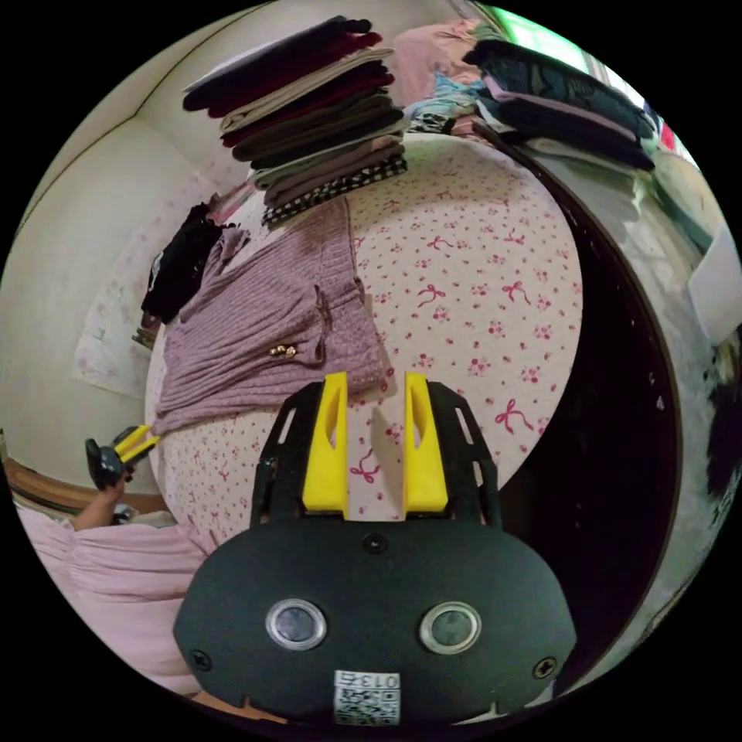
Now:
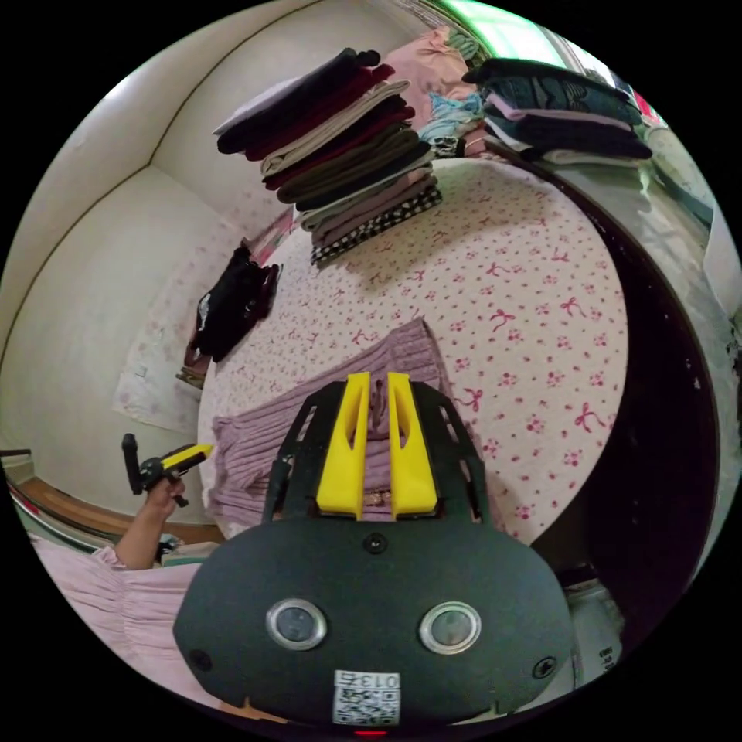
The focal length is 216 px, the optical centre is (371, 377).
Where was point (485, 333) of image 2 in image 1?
[409, 308]
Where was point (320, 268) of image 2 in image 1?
[270, 229]
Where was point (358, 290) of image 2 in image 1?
[296, 253]
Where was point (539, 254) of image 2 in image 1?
[491, 233]
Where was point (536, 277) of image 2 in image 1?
[481, 255]
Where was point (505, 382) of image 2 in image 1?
[421, 364]
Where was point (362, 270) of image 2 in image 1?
[307, 234]
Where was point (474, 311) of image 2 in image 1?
[403, 283]
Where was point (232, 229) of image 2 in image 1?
[204, 183]
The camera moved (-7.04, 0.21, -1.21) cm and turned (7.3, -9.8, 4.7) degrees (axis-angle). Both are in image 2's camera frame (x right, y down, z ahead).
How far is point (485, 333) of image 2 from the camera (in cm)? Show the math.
Same point in image 1: (409, 308)
Lens distortion: too large to triangulate
Depth ≈ 27.2 cm
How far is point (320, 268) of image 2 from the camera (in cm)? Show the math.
Same point in image 1: (270, 229)
Lens distortion: too large to triangulate
Depth ≈ 61.6 cm
